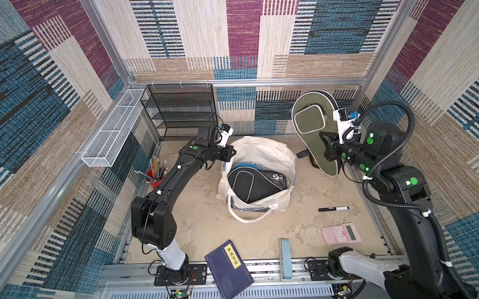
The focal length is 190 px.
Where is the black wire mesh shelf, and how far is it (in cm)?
(188, 109), 111.7 cm
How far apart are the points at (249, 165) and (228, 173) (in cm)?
17.9
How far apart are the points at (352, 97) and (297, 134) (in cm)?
60.3
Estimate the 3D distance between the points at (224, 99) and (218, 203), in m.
0.565
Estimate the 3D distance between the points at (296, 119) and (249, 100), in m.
0.465
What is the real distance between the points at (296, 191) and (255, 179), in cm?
25.8
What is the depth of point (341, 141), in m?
0.502
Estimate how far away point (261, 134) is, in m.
1.265
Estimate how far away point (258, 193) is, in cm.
84.8
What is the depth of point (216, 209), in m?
0.925
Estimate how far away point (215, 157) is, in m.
0.716
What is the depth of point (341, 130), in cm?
50.4
